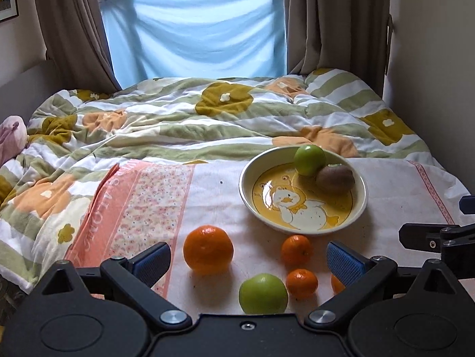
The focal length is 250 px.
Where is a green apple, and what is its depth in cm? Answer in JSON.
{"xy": [310, 160], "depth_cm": 40.4}
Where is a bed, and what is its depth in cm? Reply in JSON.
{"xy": [191, 114], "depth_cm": 102.1}
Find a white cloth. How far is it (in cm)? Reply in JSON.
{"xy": [404, 196], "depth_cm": 39.1}
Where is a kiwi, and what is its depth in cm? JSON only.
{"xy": [335, 178], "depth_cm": 37.3}
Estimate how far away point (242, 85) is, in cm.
106.3
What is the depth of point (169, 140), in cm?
89.5
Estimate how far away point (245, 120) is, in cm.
93.5
